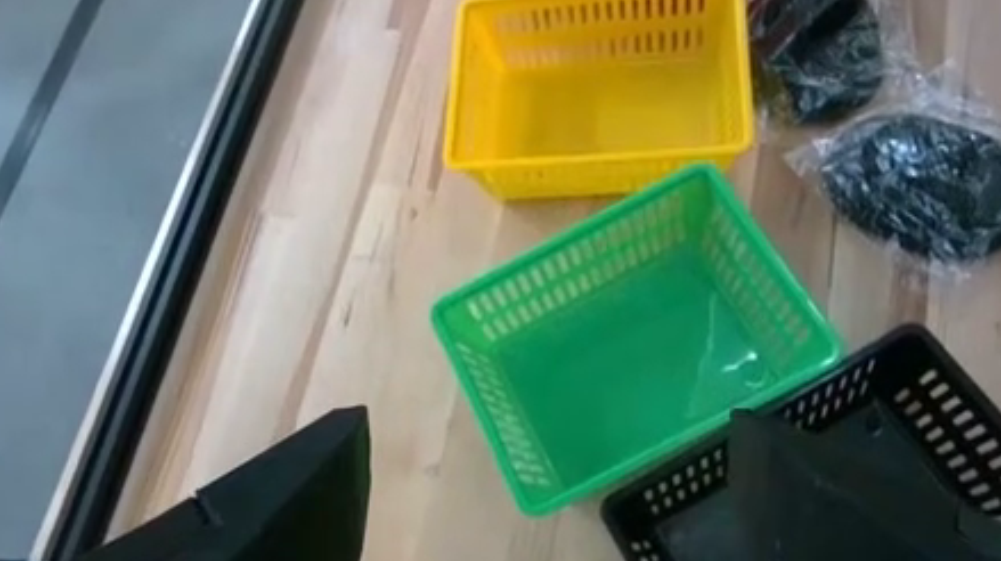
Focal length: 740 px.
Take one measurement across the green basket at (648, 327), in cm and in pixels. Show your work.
Actual size: about 14.9 cm
Edge pixels: (477, 416), (778, 258)
Size in pixels = sqrt((778 - 477)^2 + (416 - 258)^2) = 340 px
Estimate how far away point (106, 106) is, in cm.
174.0
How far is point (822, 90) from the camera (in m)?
0.393
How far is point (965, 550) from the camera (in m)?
0.065
